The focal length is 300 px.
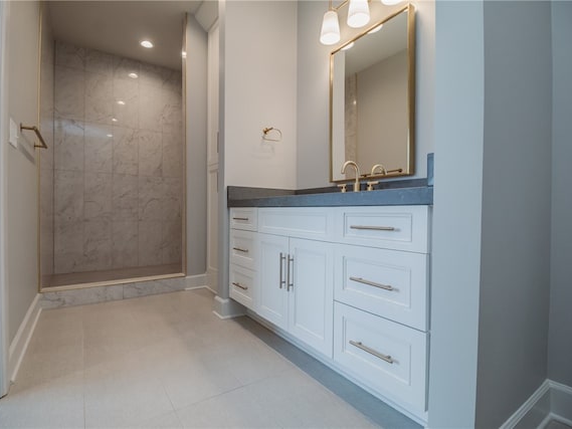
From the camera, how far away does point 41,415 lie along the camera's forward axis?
1.13 m

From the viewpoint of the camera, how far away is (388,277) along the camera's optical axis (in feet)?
3.67

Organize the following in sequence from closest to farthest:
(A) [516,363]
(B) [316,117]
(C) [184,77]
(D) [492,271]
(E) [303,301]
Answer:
1. (D) [492,271]
2. (A) [516,363]
3. (E) [303,301]
4. (B) [316,117]
5. (C) [184,77]

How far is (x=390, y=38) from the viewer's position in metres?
1.75

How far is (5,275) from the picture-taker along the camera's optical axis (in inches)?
49.5

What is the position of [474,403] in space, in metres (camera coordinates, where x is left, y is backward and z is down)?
(-0.51, -0.84, 0.51)

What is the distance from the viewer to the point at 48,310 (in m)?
2.35

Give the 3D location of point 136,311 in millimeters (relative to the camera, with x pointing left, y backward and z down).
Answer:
(1190, -2341, 772)

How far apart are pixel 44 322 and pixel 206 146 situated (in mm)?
2033

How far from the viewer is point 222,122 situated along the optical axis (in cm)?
220

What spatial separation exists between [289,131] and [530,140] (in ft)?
5.62

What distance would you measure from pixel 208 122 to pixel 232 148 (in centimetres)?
110

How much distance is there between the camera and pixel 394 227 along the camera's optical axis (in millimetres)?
1093

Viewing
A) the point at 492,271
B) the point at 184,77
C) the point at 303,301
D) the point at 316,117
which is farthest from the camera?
the point at 184,77

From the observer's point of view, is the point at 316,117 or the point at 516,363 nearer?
the point at 516,363

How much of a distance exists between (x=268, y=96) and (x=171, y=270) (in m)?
2.25

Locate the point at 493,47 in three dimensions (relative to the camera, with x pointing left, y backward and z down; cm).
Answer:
(-57, -85, -46)

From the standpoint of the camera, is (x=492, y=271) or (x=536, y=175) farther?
(x=536, y=175)

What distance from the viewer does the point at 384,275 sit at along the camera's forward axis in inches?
44.6

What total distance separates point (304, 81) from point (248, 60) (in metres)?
0.47

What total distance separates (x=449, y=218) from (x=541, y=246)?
0.56m

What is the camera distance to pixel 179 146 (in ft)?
13.7

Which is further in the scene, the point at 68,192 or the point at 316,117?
the point at 68,192
